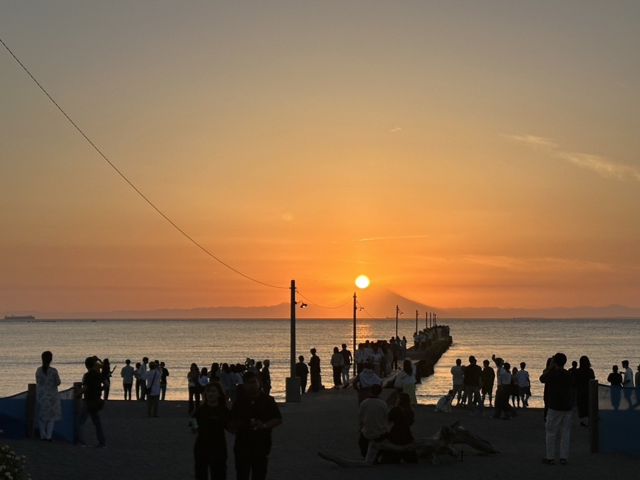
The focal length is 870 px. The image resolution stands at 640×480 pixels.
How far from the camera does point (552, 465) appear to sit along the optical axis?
15.2 meters

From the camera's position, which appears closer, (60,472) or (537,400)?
(60,472)

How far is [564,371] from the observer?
15.0 metres

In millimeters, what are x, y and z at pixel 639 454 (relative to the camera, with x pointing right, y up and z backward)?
(5946, -3989, -16234)

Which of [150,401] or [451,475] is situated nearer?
[451,475]

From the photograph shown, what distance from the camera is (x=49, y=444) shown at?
57.1ft

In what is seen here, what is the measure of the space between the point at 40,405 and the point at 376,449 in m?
7.07

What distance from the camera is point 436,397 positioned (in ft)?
155

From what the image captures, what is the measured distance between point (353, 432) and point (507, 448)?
4.19 meters

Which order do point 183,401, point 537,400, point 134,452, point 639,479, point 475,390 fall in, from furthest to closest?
point 537,400 > point 183,401 > point 475,390 > point 134,452 > point 639,479

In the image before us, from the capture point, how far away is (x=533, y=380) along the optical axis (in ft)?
213

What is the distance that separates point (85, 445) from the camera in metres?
17.9

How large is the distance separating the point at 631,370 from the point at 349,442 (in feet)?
35.7

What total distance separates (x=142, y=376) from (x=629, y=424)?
64.4 ft

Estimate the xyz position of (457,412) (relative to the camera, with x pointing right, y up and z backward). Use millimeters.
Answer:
(4164, -5238, -26438)

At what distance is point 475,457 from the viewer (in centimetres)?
1659

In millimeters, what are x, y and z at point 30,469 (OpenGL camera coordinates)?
(-4724, -3751, -14234)

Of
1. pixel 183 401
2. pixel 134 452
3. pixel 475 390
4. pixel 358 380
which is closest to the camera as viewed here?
pixel 134 452

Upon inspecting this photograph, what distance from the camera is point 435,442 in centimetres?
1593

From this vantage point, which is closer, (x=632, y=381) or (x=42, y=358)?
(x=42, y=358)

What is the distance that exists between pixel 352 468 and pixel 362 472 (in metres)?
0.46

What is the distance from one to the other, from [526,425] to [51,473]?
1325 cm

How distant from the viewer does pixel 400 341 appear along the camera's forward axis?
68312 millimetres
